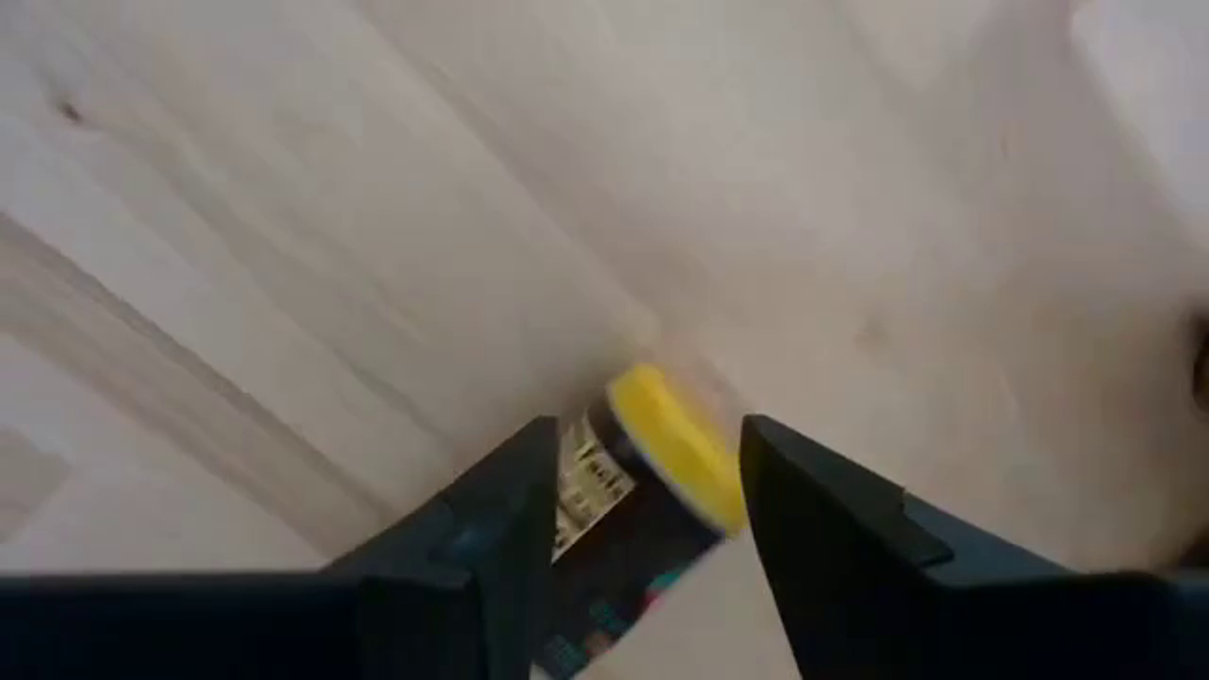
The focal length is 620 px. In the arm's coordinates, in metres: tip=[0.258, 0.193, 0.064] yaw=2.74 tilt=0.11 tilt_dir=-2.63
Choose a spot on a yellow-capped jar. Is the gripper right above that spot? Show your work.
Yellow-capped jar: pixel (643, 471)
Spot straight below the gripper: (636, 371)
Offset right in the image ≈ 0.001 m
Offset up in the image ≈ -0.019 m
Image right, in the arm's axes = (cos(yaw), sin(yaw)) = (cos(2.74), sin(2.74)) = (-0.920, 0.391)
Image up, in the arm's axes = (-sin(yaw), cos(yaw)) = (-0.391, -0.920)
Move = offset right * image right + offset up * image up = 0.001 * (-0.920, 0.391) + (-0.019) * (-0.391, -0.920) = (0.007, 0.018) m
New position = tip + move = (0.258, 0.193) + (0.007, 0.018) = (0.265, 0.211) m
Length of the move = sqrt(0.007^2 + 0.018^2) = 0.019 m
Lined up (within 0.02 m)? 0.019 < 0.02, so yes
